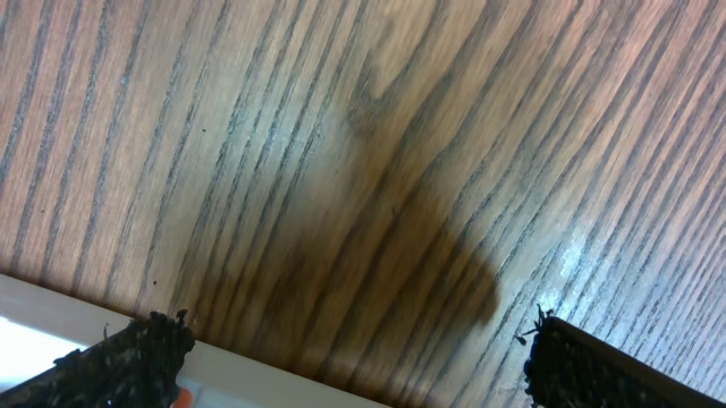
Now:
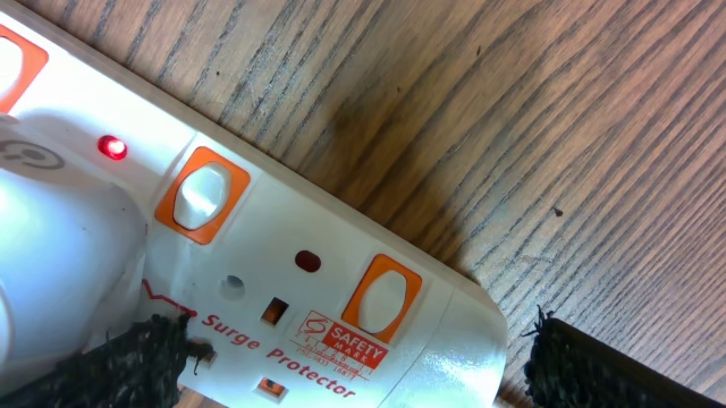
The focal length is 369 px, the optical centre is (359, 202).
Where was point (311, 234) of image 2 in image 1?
out of view
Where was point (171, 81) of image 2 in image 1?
[115, 297]
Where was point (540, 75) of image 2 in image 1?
[462, 216]
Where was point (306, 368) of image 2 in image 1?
out of view
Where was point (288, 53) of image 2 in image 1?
[214, 252]
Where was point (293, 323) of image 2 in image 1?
out of view
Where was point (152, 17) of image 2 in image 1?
[87, 247]
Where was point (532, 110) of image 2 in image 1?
[464, 250]
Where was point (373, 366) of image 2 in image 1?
out of view
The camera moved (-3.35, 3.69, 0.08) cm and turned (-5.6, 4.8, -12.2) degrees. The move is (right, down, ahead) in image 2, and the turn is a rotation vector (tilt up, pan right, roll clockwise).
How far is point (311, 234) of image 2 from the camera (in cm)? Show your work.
Same point in image 1: out of view, so can't triangulate
Depth ≈ 9.9 cm
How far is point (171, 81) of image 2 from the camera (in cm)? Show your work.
Same point in image 1: (115, 297)
Lens distortion: small
With the camera's turn undone = (115, 297) rotated by (5.6, -4.8, 12.2) degrees = (60, 205)
Disparity in y = 205 - 81 = 124 px
Pixels from centre = 205 - 202 = 3 px
Depth = (focal length × move down - pixels from centre × move ahead) / disparity = (369 × 3.69 - 3 × 0.08) / 124 = (1361.61 - 0.24) / 124 = 1361.37 / 124 = 11.0 cm
